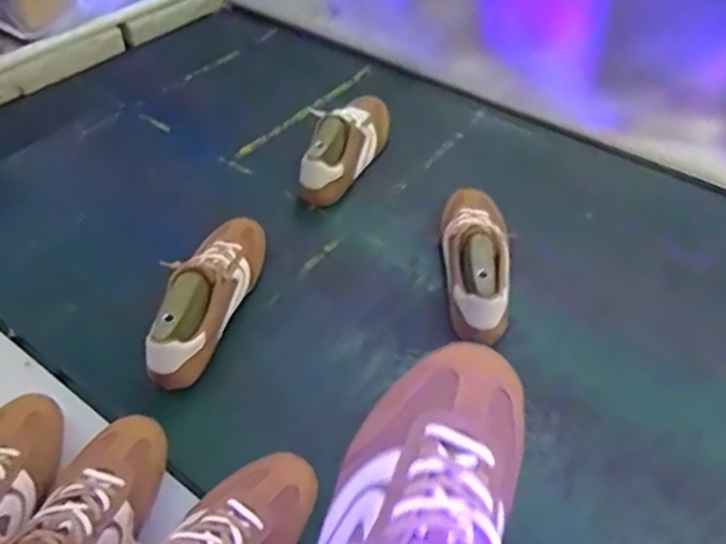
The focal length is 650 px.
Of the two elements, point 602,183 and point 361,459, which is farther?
point 602,183

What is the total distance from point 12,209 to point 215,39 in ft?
2.035

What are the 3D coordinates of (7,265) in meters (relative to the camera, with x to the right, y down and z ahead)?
(-0.521, -0.009, 0.952)

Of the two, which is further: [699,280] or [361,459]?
[699,280]

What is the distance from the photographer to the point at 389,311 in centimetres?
86.5

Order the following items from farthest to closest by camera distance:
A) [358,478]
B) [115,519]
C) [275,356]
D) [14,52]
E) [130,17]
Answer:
[130,17]
[14,52]
[275,356]
[115,519]
[358,478]

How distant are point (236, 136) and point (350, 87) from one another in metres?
0.243

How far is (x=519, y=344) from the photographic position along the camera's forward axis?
2.680 ft

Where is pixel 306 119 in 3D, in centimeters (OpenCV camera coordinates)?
(-10.3, -27.6, 117.4)

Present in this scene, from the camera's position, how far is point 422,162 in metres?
1.124

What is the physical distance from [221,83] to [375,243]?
0.581m

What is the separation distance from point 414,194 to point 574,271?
28.4 cm

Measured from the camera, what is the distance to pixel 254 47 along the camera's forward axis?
1388 mm

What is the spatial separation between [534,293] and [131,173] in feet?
2.193

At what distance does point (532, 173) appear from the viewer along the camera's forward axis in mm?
1024

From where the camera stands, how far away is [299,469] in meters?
0.595

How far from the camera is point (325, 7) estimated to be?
1.432m

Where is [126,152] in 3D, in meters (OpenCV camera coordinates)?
(-0.402, -0.204, 1.106)

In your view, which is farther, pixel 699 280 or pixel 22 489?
pixel 699 280

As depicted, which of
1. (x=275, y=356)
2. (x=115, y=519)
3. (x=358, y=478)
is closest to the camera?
(x=358, y=478)

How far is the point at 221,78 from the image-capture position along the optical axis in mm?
1324

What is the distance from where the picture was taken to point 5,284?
3.082ft

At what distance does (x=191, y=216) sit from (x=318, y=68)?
0.500 metres
